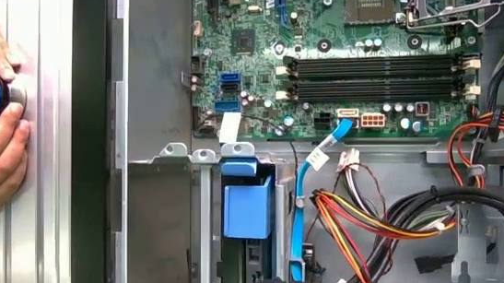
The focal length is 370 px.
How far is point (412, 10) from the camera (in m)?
0.300
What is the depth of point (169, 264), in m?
0.289
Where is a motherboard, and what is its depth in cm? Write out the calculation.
Location: (322, 27)
Opposite edges: (193, 35), (477, 35)
Size in pixels = 477 - 193 = 284 px
Physical size ≈ 24.3 cm
Distance from the camera = focal length * physical size / size in pixels = 370 * 24.3 / 284 = 31.7 cm
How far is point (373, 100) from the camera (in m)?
0.307
